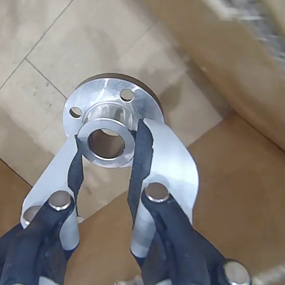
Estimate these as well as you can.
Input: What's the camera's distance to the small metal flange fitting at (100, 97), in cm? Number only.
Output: 12.3
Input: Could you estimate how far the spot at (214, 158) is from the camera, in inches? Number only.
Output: 8.1
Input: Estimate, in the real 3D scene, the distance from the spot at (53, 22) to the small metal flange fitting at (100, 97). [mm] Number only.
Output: 131
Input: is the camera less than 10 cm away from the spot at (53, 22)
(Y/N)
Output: N
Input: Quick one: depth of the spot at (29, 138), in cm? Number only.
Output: 24.9
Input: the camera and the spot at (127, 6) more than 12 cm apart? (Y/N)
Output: Y
